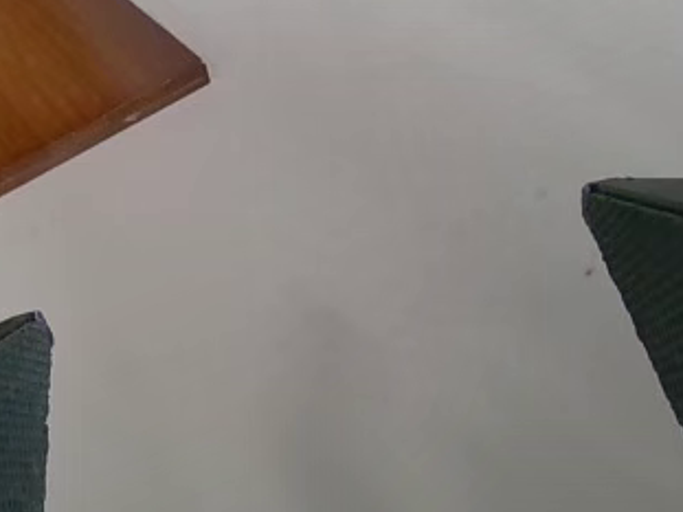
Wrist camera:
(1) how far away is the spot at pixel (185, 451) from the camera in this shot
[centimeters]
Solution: Around 17.0 cm.
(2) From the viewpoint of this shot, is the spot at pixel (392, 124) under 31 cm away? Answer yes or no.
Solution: yes
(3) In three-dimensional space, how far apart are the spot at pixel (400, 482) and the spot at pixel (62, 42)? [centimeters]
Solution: I'd say 18.4 cm.
